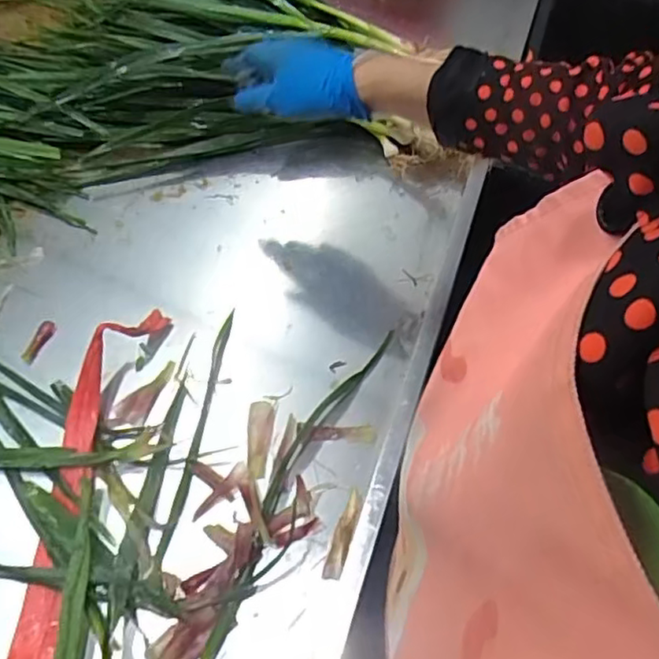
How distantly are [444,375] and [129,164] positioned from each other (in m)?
0.52

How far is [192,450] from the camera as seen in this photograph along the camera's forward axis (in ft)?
1.98

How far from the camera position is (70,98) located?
2.377ft

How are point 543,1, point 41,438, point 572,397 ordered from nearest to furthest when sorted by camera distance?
point 572,397, point 41,438, point 543,1

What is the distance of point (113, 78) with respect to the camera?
0.72 meters

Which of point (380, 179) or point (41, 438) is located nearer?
point (41, 438)

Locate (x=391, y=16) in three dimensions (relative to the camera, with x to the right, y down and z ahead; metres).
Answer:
(0.100, -0.503, 0.968)

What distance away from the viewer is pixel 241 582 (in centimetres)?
54.9

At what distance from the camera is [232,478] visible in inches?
23.21

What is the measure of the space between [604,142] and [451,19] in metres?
0.85

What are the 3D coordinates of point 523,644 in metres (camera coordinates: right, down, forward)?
(0.069, 0.110, 0.232)

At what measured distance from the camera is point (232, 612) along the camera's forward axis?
21.37 inches

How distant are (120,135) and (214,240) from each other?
0.19 meters

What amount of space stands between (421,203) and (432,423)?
414 millimetres

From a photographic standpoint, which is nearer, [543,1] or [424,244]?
[424,244]

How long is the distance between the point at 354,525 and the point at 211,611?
5.23 inches

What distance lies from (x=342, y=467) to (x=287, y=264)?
9.19 inches

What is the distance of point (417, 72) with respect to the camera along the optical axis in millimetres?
506

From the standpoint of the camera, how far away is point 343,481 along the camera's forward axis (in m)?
0.59

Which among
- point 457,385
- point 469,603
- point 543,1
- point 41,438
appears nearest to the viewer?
point 469,603

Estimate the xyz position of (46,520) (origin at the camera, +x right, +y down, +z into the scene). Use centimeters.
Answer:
(-24.0, 16.1, 57.6)

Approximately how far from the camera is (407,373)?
2.034ft
